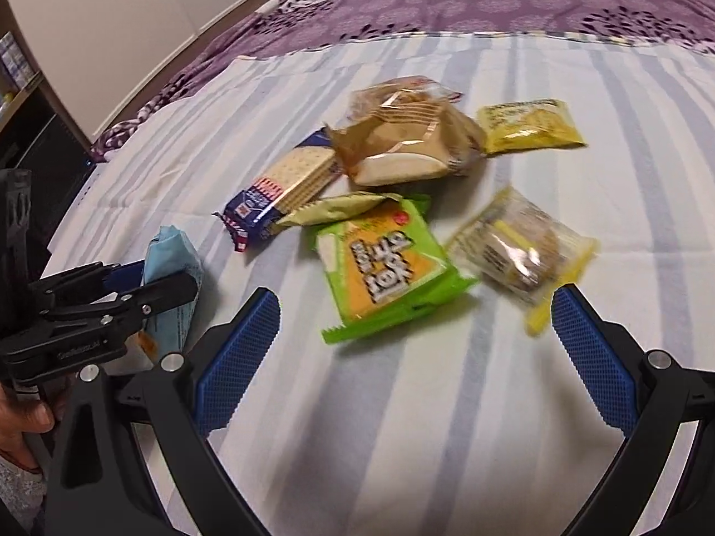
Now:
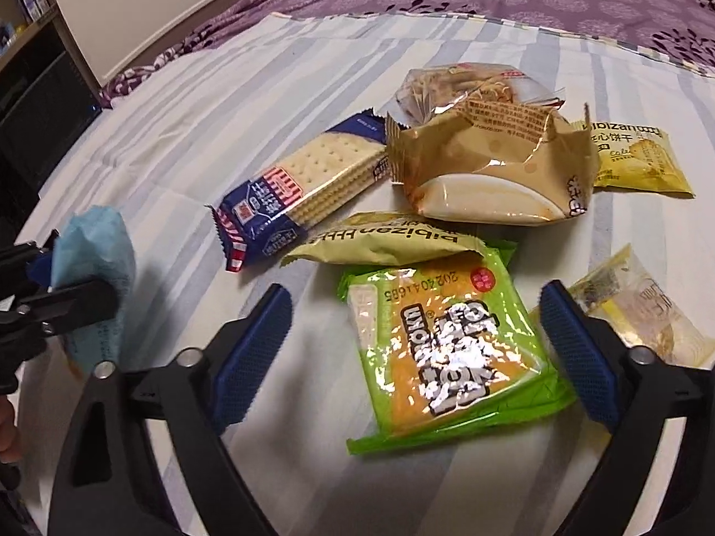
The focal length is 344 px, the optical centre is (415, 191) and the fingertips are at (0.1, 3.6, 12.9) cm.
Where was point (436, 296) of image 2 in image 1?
[371, 232]
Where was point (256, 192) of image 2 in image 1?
[249, 196]
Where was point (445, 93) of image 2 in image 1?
[375, 104]
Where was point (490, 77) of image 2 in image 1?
[406, 87]
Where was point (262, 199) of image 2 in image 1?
[255, 200]
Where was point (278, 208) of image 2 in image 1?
[267, 203]
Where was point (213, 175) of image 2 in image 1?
[214, 196]
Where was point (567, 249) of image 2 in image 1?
[473, 197]
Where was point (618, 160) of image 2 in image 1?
[512, 129]
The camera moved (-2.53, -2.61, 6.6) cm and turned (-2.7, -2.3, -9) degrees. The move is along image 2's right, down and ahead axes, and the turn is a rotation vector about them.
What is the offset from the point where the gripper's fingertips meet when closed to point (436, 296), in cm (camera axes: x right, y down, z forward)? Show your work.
Match in image 1: (371, 232)
Lens distortion: small
Corrected for the turn = (371, 232) rotated by (2.7, 2.3, 9) degrees = (381, 209)
Parallax in y = 209 − 296 = -87 px
Pixels from centre = 209 − 191 = 18 px
Depth = (focal length × move down − pixels from centre × move ahead) / parallax = (344 × (-2.61) − 18 × 6.6) / (-87) = (-897.84 − 118.8) / (-87) = -1016.64 / (-87) = 11.7 cm
Right of the camera = (x − centre x) × depth / focal length = (436 − 415) × 11.7 / 344 = 0.7 cm
Down from the camera = (y − centre y) × depth / focal length = (296 − 191) × 11.7 / 344 = 3.6 cm
Offset = (right, down, depth) − fingertips = (0.7, 3.6, 11.7) − (0.1, 3.6, 12.9) = (0.6, 0.0, -1.2) cm
Is that point where the fingertips would close? yes
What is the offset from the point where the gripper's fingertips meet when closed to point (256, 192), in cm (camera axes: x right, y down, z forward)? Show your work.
Match in image 1: (249, 196)
Lens distortion: too large to triangulate
Depth ≈ 16.9 cm
Right of the camera ≈ -8.5 cm
Down from the camera ≈ 0.1 cm
Offset = (right, down, depth) − fingertips = (-8.5, 0.1, 16.9) − (0.1, 3.6, 12.9) = (-8.6, -3.5, 4.0) cm
Is that point where the fingertips would close? no
